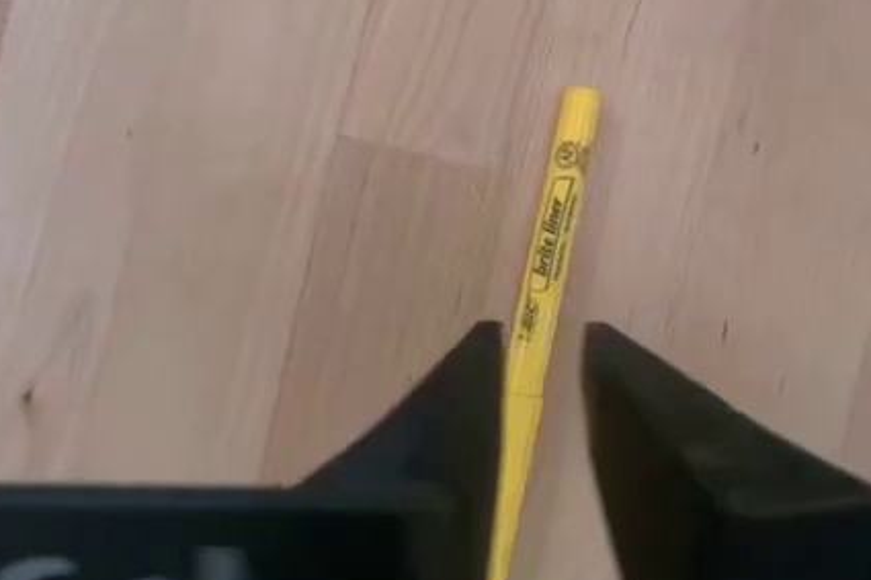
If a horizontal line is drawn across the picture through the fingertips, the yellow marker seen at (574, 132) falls above it.
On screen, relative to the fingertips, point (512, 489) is lower.
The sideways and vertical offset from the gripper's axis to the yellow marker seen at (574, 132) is 0.01 meters right and 0.03 meters up.
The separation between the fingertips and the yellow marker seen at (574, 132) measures 0.07 meters.
